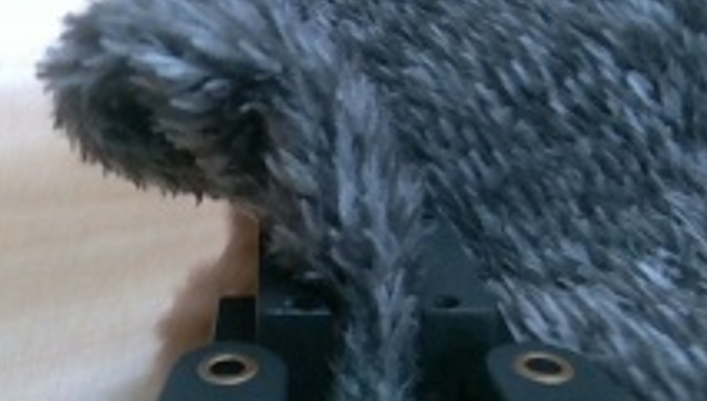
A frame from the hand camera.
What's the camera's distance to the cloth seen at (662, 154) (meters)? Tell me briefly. Looks like 0.155 m.
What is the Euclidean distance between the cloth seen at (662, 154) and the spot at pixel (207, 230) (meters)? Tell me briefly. ~0.122 m
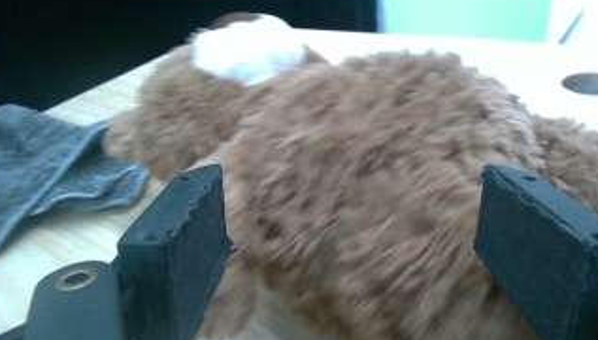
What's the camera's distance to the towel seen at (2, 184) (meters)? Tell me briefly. Looks like 0.321 m.
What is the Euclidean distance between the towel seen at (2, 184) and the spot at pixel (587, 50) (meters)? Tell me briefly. ~0.536 m
